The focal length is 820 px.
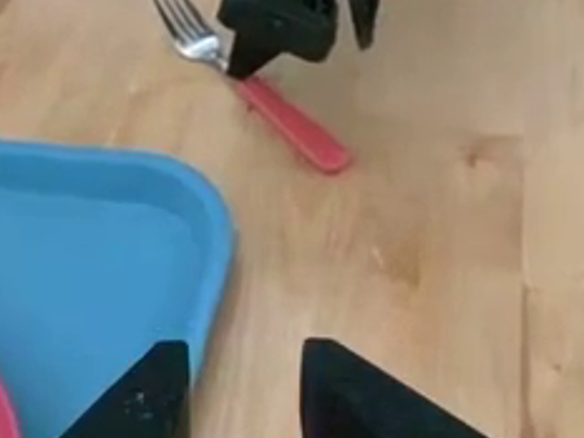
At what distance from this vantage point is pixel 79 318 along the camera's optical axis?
405 mm

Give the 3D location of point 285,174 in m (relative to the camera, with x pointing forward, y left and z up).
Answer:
(0.457, 0.005, 0.024)

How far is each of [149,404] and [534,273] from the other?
0.35 meters

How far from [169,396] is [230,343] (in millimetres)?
310

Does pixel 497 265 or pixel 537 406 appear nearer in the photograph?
pixel 537 406

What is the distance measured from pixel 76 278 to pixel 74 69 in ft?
0.57

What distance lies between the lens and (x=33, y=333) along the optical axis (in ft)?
1.31

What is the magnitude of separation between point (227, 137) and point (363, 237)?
10.8 cm

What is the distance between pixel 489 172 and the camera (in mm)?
445

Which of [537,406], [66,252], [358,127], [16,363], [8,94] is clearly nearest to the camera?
[537,406]

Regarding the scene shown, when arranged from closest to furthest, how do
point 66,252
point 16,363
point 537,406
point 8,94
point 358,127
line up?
point 537,406
point 16,363
point 66,252
point 358,127
point 8,94

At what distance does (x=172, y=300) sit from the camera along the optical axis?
16.02 inches

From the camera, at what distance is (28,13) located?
0.58 metres

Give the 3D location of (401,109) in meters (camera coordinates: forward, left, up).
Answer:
(0.479, -0.060, 0.062)

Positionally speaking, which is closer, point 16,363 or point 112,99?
point 16,363

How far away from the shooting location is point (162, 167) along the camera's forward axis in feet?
1.43

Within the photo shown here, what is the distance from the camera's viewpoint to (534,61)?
0.49 meters

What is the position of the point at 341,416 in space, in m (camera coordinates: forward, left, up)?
(0.087, -0.005, -0.021)

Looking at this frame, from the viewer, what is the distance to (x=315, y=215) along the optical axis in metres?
0.44

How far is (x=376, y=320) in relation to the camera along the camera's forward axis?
0.39 meters

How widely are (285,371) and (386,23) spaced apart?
25.0 centimetres

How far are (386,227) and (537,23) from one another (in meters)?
0.18
